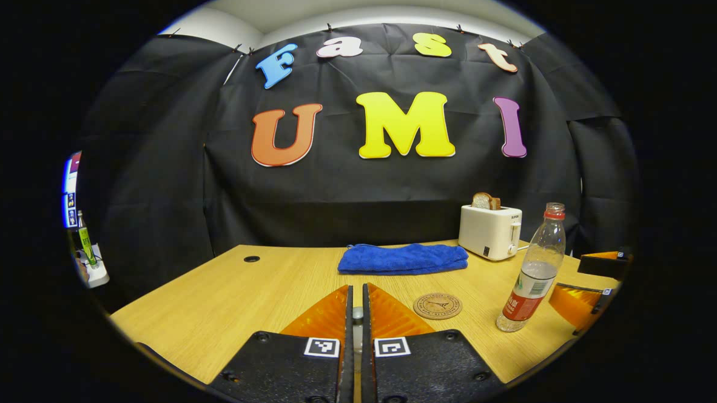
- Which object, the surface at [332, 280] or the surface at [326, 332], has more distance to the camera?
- The surface at [332, 280], it's more distant.
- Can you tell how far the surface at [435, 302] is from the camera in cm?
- The depth is 28.1 centimetres.
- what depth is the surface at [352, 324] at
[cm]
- 8.7 centimetres from the camera.
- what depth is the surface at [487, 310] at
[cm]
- Roughly 22.3 centimetres from the viewpoint.
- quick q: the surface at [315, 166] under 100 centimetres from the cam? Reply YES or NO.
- YES
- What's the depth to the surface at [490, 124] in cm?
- 55.1 centimetres from the camera.
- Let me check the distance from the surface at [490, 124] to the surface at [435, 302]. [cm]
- It's about 70.9 centimetres.
